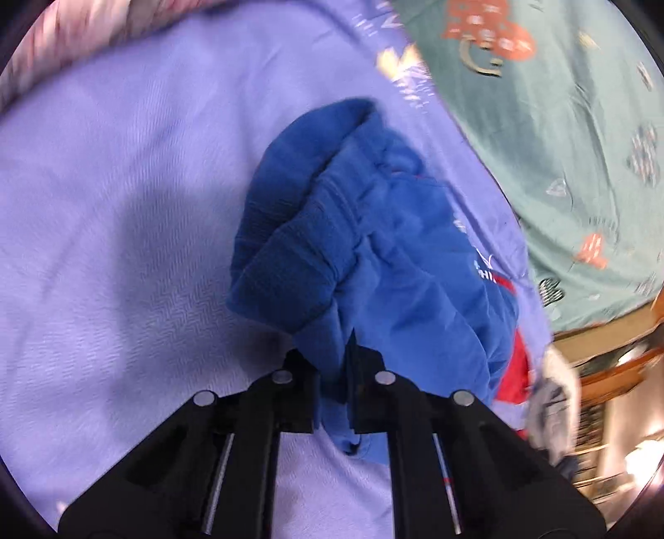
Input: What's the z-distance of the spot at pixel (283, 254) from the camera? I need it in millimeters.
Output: Looks like 99 millimeters.
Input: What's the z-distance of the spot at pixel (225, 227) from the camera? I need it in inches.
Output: The camera is 5.0 inches from the spot at pixel (225, 227).
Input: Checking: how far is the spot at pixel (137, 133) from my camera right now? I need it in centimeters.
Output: 9.8 centimeters, roughly.
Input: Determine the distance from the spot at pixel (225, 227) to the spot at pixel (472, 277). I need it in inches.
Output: Looks like 7.3 inches.
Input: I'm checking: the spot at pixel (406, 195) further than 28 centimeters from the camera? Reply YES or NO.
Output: NO
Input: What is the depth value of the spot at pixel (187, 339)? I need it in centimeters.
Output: The spot at pixel (187, 339) sits about 10.4 centimeters away.
